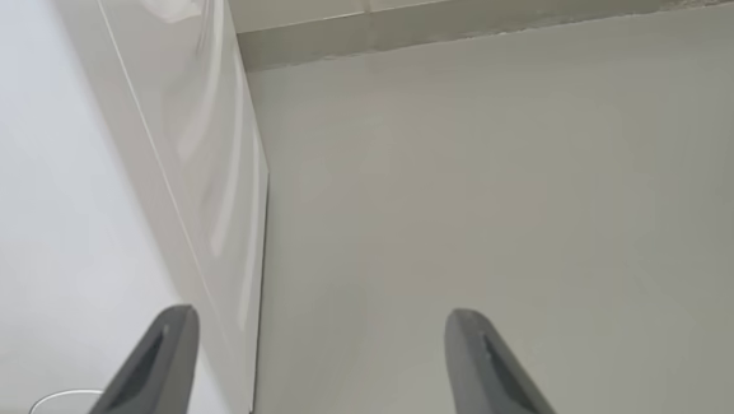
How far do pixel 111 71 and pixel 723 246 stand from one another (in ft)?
1.94

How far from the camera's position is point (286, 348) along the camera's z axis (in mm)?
606

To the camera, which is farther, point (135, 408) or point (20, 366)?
point (20, 366)

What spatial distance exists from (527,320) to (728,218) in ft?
0.81

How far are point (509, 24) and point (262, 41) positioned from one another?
40.3cm

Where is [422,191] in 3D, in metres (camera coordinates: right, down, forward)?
(0.066, -0.018, 0.768)

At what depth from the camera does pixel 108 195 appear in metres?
0.33

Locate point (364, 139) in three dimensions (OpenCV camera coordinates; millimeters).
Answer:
(-4, -92, 873)

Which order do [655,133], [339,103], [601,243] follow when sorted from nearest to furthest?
[601,243], [655,133], [339,103]

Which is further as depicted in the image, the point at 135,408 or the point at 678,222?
the point at 678,222

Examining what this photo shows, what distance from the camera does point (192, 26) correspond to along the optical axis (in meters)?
0.50

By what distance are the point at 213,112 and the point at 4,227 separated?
237mm

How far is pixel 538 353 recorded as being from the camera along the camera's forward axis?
1.872 ft

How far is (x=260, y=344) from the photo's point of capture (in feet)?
2.01

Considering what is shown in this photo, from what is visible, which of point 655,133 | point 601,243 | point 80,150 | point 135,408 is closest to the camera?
point 135,408

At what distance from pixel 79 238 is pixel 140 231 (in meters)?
0.04

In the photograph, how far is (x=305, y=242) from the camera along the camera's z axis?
72.1cm

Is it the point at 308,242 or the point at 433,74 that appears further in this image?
the point at 433,74

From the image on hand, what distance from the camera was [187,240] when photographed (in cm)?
42.0

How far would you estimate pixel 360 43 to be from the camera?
1.06 metres

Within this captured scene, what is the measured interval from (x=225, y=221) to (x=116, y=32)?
22.9cm

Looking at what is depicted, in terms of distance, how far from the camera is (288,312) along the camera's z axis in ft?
2.10

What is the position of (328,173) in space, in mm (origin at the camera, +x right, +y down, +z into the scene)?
(-50, -43, 820)
